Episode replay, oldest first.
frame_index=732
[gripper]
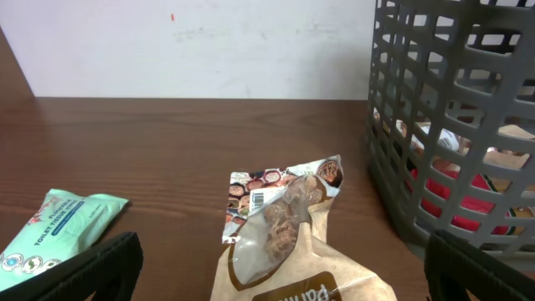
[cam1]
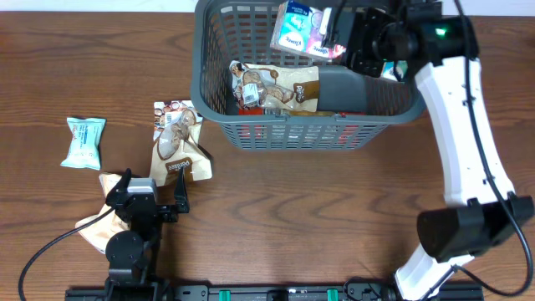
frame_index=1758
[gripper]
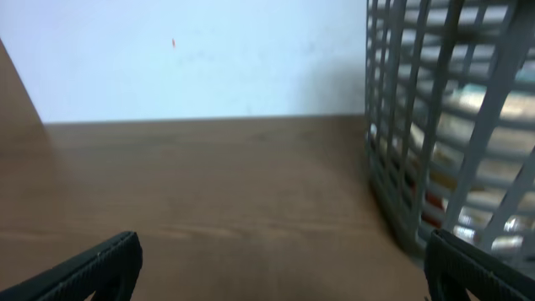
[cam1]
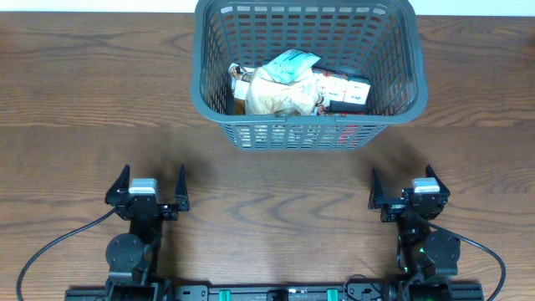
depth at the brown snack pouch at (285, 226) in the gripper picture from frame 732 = 0.256 m
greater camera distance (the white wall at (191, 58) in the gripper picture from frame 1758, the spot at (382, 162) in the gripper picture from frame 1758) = The white wall at (191, 58) in the gripper picture from frame 1758
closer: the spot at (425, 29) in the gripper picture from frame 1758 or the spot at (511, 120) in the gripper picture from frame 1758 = The spot at (511, 120) in the gripper picture from frame 1758
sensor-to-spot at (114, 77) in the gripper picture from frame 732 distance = 0.599 m
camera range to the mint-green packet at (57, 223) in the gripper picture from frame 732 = 0.265 m
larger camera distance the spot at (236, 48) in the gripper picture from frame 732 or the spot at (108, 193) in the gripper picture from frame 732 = The spot at (236, 48) in the gripper picture from frame 732
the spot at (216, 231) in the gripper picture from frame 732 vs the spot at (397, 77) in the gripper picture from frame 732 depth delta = 0.052 m
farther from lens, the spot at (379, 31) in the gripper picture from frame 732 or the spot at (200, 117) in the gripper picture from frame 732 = The spot at (200, 117) in the gripper picture from frame 732
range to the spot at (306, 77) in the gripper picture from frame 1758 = 0.580 m
